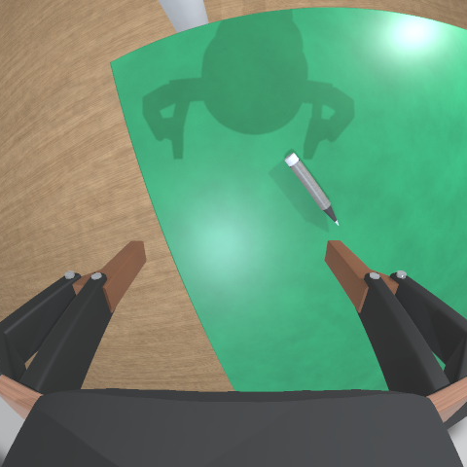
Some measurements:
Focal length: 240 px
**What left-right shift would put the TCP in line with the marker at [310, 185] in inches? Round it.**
About 3 inches to the right.

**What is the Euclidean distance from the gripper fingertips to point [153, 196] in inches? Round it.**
It measures 5 inches.

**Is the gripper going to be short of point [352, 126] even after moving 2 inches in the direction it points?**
Yep

